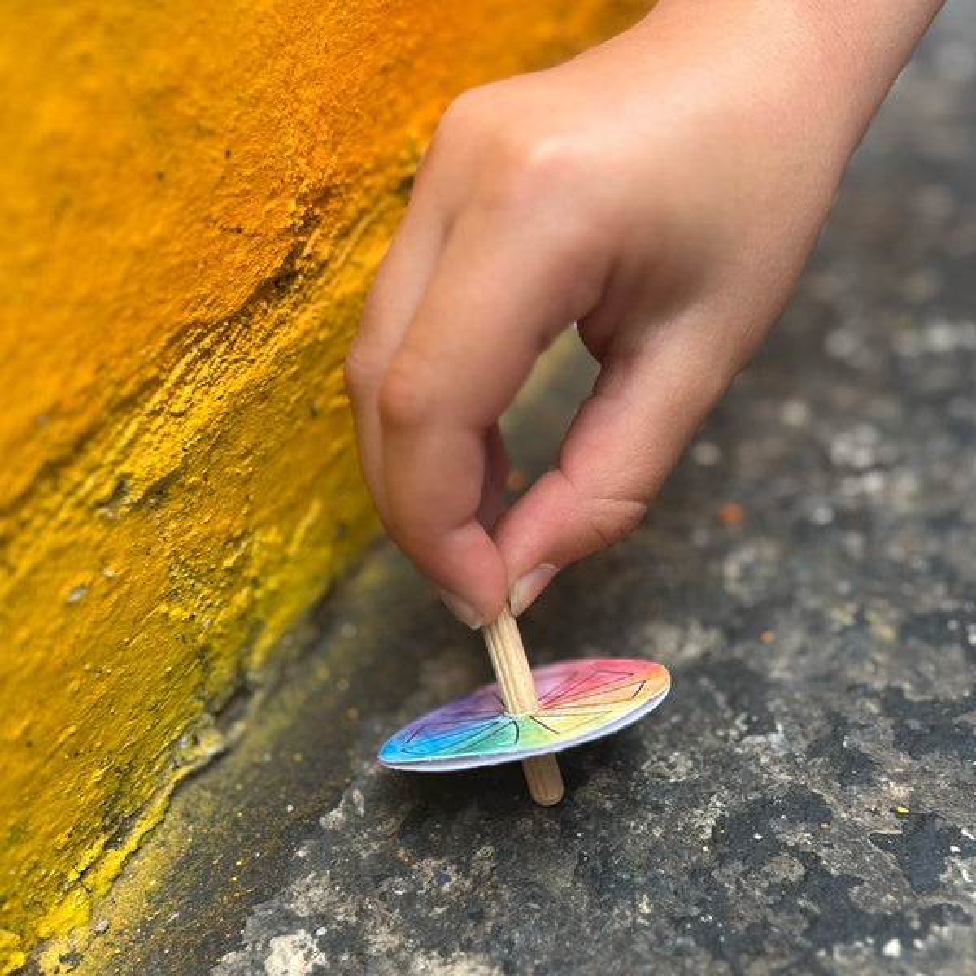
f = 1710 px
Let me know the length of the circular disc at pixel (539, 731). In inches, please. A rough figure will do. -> 2 inches
